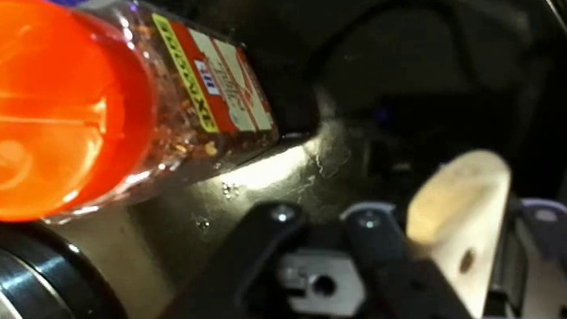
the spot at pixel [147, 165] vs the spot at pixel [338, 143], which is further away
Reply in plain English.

That would be the spot at pixel [338, 143].

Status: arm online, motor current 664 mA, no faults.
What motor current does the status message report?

664 mA

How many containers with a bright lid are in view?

There is one container with a bright lid.

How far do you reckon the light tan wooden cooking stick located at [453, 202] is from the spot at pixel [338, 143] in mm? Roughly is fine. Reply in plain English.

I get 162 mm.

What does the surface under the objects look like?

It is a dark, shiny surface with light reflecting off it.

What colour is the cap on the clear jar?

Bright orange-red

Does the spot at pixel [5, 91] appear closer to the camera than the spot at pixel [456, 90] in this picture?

Yes

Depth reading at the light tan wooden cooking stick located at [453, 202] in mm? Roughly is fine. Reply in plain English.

It's 130 mm away.

